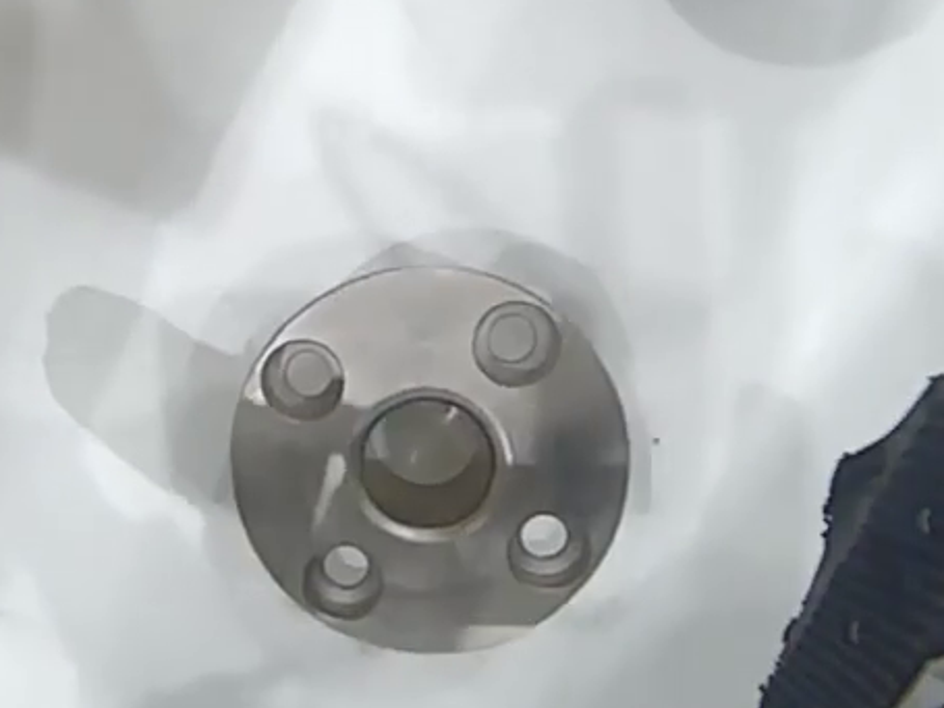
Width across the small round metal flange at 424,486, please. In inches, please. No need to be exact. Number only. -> 2
